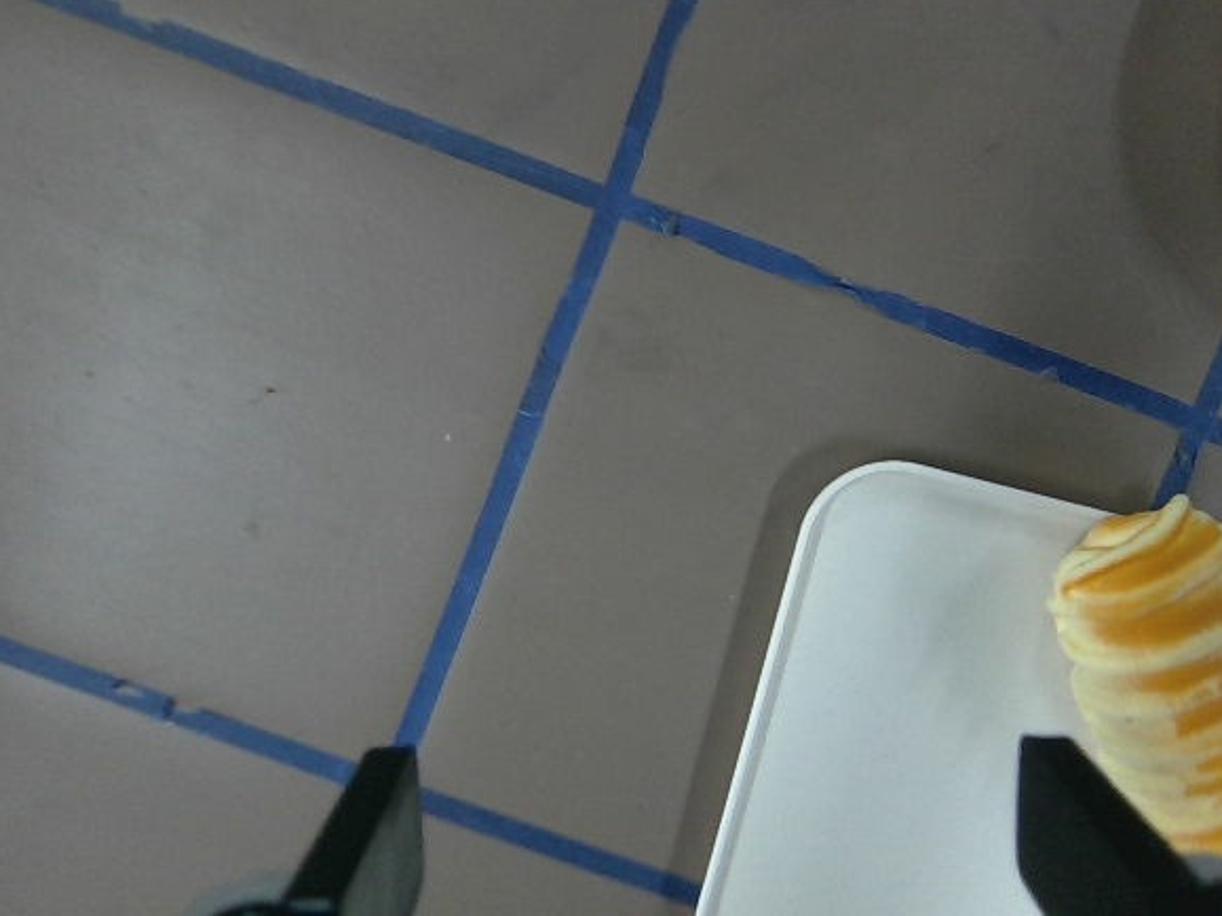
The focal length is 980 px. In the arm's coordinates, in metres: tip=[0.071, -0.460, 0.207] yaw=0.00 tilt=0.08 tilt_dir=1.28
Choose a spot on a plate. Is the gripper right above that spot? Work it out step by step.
Plate: at (914, 657)
Going straight down, the gripper lands at: (660, 546)
Offset right in the image ≈ 0.096 m
Offset up in the image ≈ -0.045 m
Image right, in the arm's axes = (cos(yaw), sin(yaw)) = (cos(0.00), sin(0.00)) = (1.000, 0.000)
Image up, in the arm's axes = (-sin(yaw), cos(yaw)) = (0.000, 1.000)
Move = offset right * image right + offset up * image up = 0.096 * (1.000, 0.000) + (-0.045) * (0.000, 1.000) = (0.096, -0.045) m
Target = tip + move = (0.071, -0.460) + (0.096, -0.045) = (0.167, -0.505) m
Distance to move = sqrt(0.096^2 + (-0.045)^2) = 0.106 m
Lined up (within 0.02 m)? 0.106 >= 0.02, so no
